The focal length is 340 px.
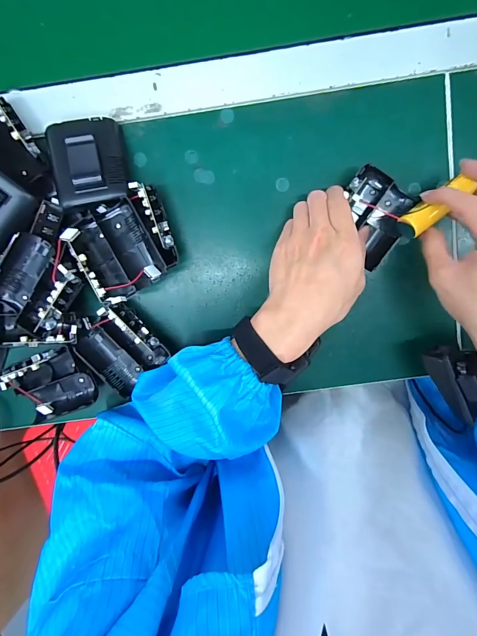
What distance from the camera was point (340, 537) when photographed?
8.50 inches

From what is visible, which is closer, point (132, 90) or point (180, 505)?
point (180, 505)

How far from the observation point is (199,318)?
0.358 m

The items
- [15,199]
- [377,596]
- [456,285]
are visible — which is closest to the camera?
[377,596]

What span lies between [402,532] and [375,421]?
0.122 metres

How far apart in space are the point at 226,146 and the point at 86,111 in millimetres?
139

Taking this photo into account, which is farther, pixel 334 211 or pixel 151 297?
pixel 151 297

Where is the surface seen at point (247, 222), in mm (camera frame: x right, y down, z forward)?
(9, -98, 337)

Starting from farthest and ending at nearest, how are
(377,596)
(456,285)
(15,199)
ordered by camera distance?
(15,199) → (456,285) → (377,596)

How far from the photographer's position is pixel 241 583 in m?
0.185

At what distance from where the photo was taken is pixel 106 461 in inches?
11.84

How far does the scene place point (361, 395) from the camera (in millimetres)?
374

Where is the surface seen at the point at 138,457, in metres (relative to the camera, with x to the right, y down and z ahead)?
(-0.085, 0.119, 0.295)

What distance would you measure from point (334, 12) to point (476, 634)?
920 millimetres

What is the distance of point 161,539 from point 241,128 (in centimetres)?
34.9

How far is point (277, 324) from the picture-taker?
0.278 m

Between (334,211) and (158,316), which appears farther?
(158,316)

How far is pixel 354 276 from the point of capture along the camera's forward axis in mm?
279

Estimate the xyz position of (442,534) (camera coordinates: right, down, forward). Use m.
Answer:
(0.134, 0.141, 0.223)

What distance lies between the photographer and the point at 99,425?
30.7cm

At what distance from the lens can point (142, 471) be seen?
0.974 feet

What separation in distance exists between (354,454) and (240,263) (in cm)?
20.6
